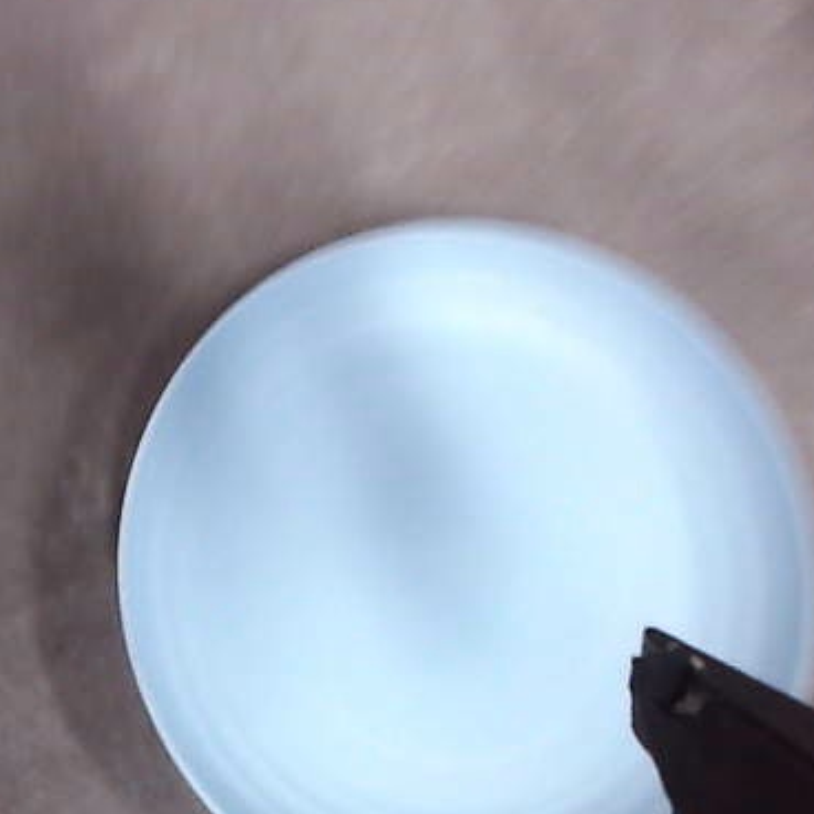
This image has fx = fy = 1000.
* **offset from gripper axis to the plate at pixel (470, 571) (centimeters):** 5.4 to the right, 6.9 down
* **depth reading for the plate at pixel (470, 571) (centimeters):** 31.2
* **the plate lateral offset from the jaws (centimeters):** 5.4 to the right
